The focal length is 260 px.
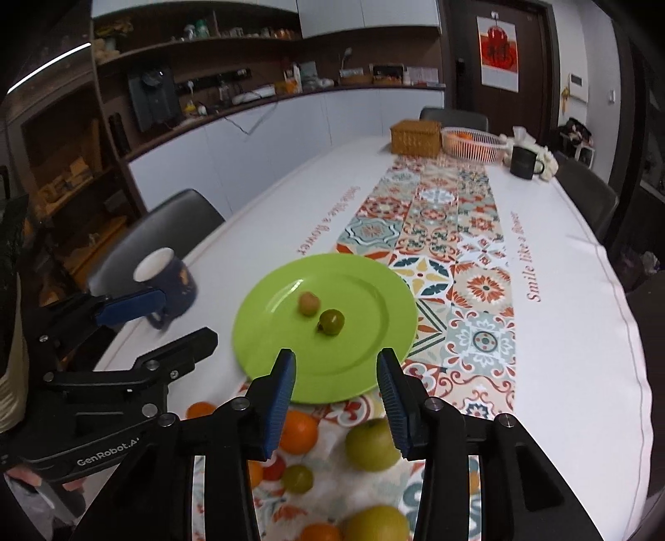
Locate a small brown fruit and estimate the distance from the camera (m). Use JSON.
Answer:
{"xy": [309, 304], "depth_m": 0.311}

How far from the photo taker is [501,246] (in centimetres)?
38.0

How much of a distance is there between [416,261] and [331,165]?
52.7 cm

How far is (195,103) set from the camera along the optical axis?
1064 millimetres

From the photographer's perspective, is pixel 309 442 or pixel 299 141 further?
pixel 299 141

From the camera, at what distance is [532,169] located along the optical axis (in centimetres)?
56.8

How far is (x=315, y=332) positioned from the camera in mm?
300

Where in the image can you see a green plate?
(373, 353)

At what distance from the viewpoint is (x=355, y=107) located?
1591mm

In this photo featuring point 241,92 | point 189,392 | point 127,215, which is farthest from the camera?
point 241,92

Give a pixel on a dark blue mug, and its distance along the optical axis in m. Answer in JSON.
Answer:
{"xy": [169, 271], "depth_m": 0.314}

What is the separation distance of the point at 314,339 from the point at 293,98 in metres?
1.613

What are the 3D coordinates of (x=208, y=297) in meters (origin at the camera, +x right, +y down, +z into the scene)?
(-0.206, 0.018, 0.376)

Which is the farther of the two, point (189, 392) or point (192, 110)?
point (192, 110)

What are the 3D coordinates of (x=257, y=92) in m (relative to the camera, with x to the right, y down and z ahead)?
(-0.415, -1.019, 1.016)

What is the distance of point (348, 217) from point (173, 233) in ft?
1.292

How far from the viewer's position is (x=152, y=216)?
458 millimetres

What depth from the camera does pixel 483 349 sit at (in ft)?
0.838

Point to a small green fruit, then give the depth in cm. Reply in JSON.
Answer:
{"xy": [331, 320], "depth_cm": 28.3}

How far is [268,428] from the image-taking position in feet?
0.237

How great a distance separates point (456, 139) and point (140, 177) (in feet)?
3.680
